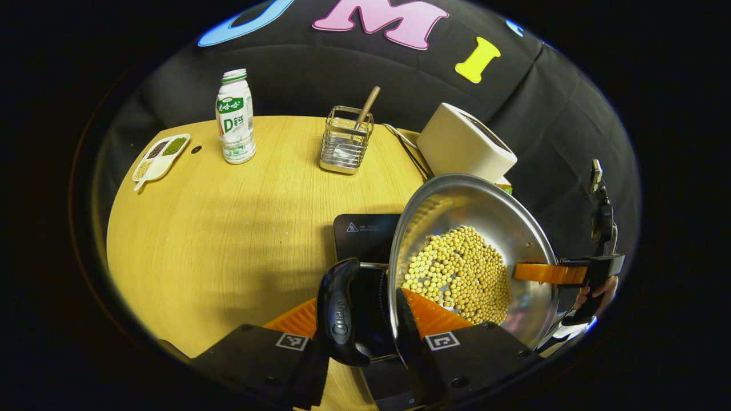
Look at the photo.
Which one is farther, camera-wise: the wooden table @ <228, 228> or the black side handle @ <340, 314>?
wooden table

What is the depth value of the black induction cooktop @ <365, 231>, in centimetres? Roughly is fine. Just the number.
20

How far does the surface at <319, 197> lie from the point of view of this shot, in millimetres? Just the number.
278

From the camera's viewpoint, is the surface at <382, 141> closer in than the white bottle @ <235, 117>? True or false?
False

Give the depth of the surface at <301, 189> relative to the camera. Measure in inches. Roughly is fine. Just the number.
11

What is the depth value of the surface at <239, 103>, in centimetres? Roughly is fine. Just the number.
18

